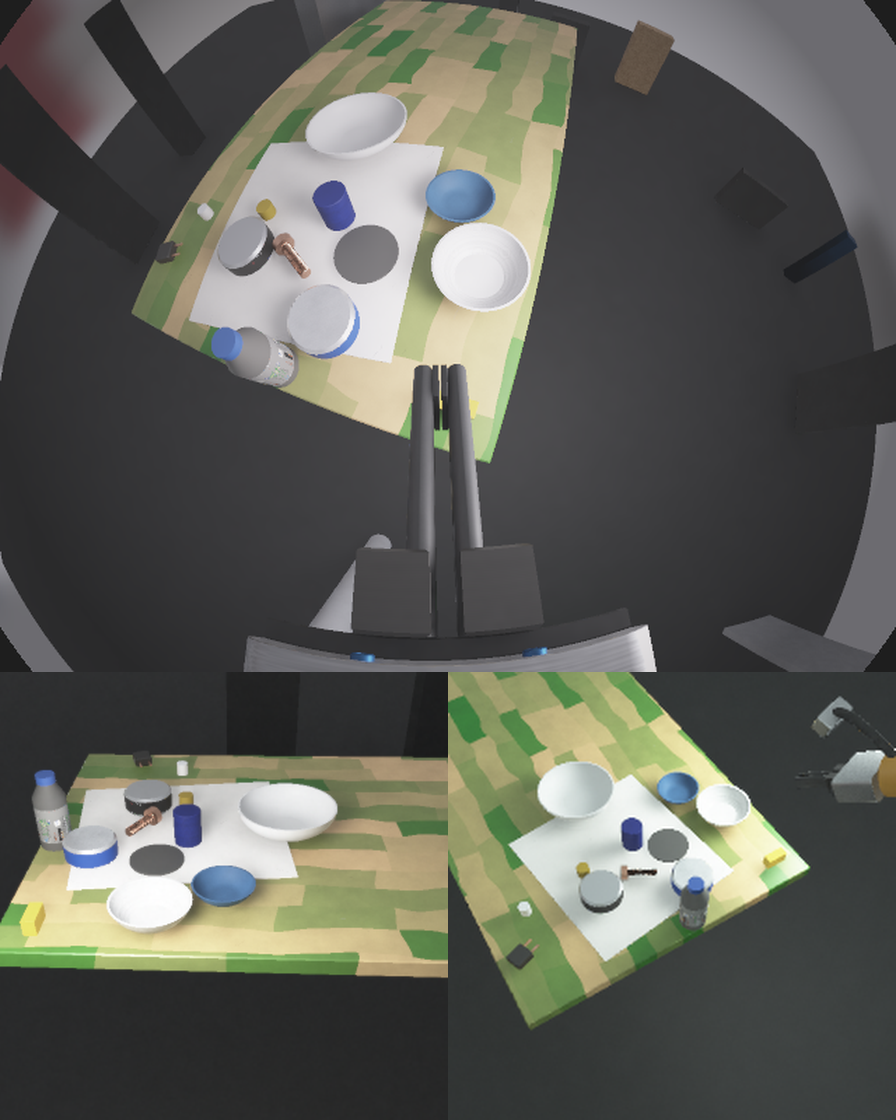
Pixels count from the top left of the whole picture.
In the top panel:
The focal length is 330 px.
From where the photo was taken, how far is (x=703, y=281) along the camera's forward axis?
55.84 inches

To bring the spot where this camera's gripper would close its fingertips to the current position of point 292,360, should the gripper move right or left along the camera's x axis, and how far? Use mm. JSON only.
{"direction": "left", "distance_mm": 180}

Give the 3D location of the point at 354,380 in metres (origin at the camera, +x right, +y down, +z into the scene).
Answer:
(-0.109, 0.052, 0.377)

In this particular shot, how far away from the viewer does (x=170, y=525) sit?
1049 millimetres

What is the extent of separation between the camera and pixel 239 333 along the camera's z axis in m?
0.28

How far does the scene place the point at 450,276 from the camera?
0.40m

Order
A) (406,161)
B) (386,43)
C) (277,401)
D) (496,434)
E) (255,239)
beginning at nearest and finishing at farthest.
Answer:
(496,434) < (255,239) < (406,161) < (386,43) < (277,401)

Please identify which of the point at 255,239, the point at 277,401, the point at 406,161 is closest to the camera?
the point at 255,239

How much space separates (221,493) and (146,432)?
0.59 m

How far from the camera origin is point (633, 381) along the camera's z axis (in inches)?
50.32

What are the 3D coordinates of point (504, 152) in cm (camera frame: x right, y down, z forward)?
(9.1, -29.3, 47.3)

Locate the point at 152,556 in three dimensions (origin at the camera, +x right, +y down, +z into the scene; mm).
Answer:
(-1572, 1177, 983)

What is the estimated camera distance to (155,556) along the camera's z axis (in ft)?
3.23

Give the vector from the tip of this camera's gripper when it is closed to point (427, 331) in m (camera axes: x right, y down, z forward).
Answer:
(-0.021, -0.024, 0.269)

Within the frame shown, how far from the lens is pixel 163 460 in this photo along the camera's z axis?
1.14 metres

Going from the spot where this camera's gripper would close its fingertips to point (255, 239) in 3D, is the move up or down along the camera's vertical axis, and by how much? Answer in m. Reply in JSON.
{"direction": "up", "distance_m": 0.150}

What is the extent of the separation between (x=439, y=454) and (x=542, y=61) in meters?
1.28

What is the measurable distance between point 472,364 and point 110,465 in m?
2.22

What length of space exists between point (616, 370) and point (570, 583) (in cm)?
93.7

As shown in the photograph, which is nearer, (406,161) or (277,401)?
(406,161)

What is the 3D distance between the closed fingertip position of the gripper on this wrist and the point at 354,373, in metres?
0.28

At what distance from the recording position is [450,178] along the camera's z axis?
17.03 inches

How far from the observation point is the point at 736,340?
133.4 cm

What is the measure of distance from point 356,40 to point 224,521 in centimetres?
183.3

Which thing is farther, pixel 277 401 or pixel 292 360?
pixel 277 401

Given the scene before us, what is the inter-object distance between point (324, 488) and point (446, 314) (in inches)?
43.11
